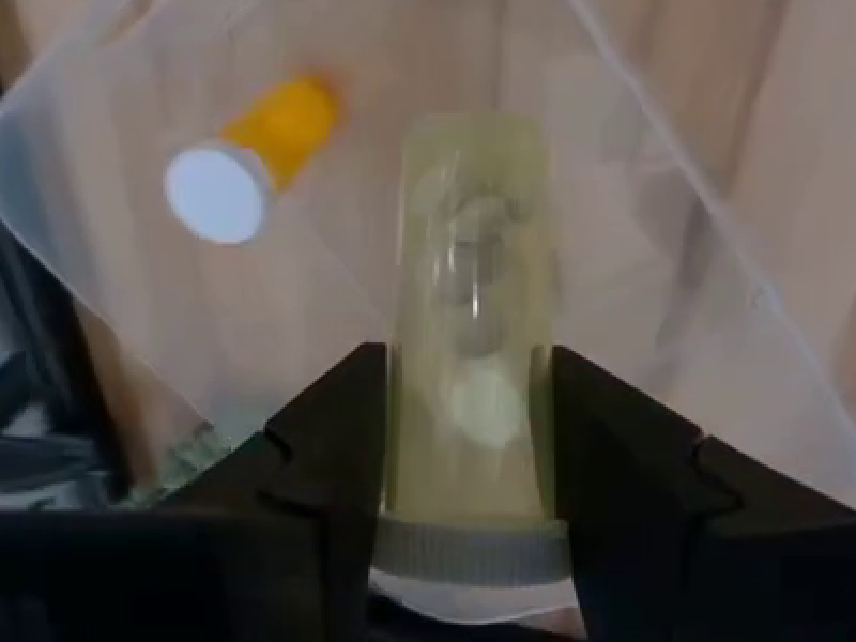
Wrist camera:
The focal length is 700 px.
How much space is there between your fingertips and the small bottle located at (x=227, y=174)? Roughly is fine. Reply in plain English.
9 centimetres away.
